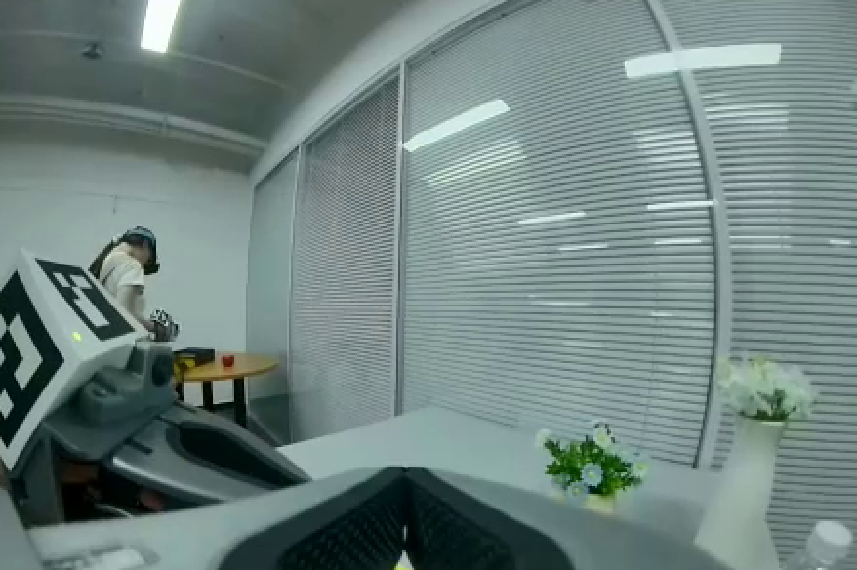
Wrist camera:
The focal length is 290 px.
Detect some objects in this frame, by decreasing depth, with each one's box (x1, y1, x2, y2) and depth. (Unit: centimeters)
round wooden table: [174, 351, 279, 426]; 177.0 cm
small potted plant: [537, 422, 648, 513]; 37.2 cm

